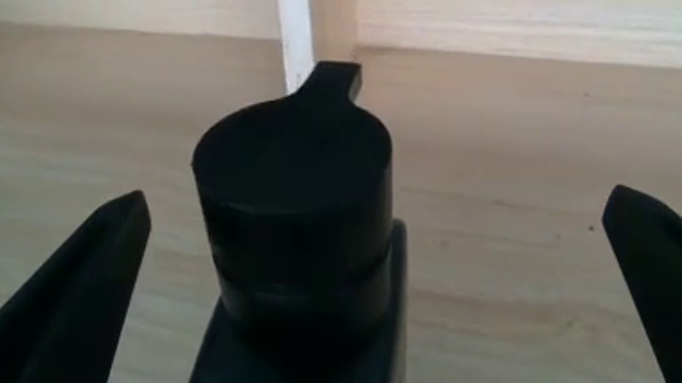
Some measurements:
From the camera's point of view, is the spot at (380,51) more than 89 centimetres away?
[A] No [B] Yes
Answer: [A]
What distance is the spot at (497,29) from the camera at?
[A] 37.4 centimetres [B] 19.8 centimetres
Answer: [A]
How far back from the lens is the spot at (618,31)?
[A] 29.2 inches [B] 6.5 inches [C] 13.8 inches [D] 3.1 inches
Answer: [C]
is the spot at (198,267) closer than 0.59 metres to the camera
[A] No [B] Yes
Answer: [B]
